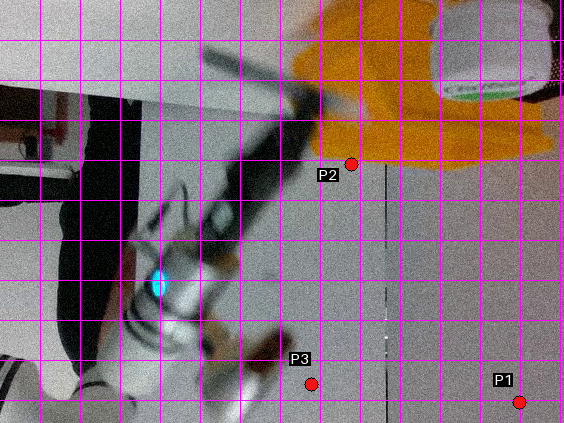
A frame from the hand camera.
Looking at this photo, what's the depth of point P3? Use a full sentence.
Judging by eye, point P3 is 0.854 m from the camera.

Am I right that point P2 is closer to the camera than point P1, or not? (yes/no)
No.

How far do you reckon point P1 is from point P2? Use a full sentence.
The vector from point P1 to point P2 has a length of 0.448 m.

